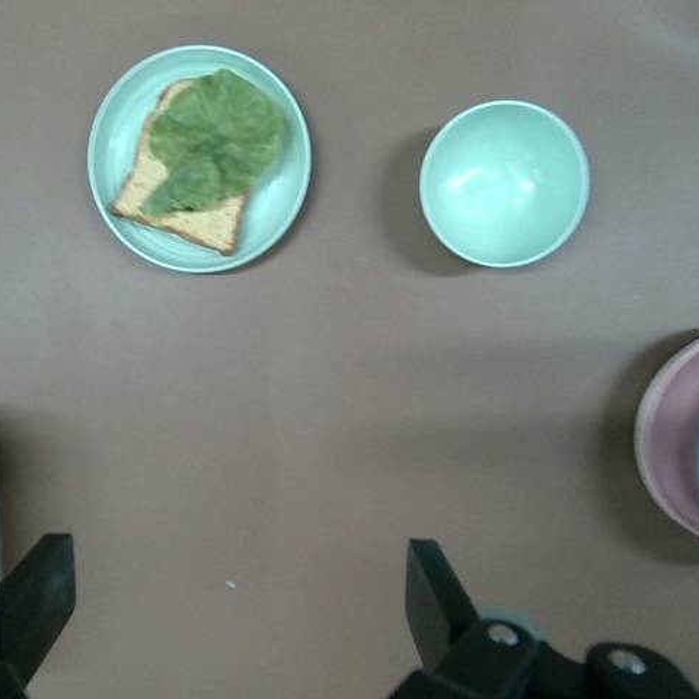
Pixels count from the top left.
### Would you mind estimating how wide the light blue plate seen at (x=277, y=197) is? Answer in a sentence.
The physical width of the light blue plate seen at (x=277, y=197) comes out to 7.9 inches.

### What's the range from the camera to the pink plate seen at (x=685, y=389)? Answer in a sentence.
The camera is separated from the pink plate seen at (x=685, y=389) by 19.6 inches.

